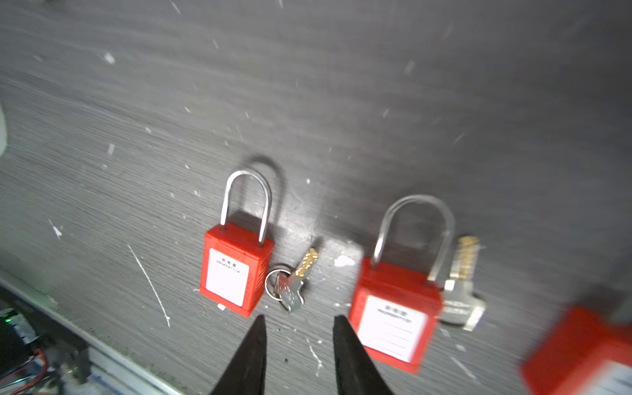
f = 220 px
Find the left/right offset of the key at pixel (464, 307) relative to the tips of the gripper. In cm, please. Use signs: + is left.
-9
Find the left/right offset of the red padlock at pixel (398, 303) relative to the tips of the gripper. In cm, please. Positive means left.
-5
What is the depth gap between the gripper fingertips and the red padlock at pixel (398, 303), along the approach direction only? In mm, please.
11
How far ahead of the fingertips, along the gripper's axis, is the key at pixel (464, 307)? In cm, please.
2
